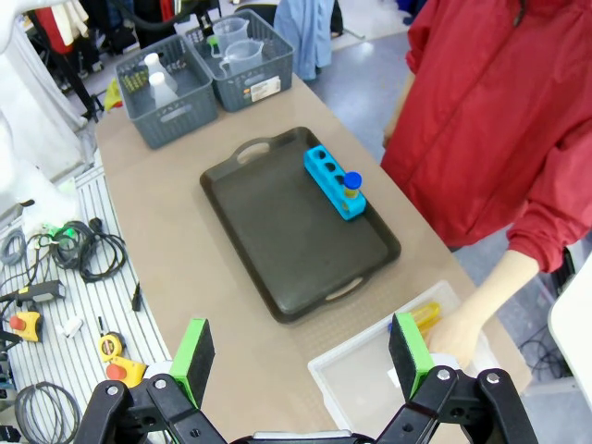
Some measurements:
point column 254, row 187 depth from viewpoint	74.0 centimetres
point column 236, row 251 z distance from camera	64.7 centimetres
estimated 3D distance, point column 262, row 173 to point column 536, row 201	56.5 centimetres
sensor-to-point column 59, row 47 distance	134.0 centimetres
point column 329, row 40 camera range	186.9 centimetres
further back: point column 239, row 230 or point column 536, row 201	Point column 239, row 230
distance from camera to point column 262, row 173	75.4 centimetres
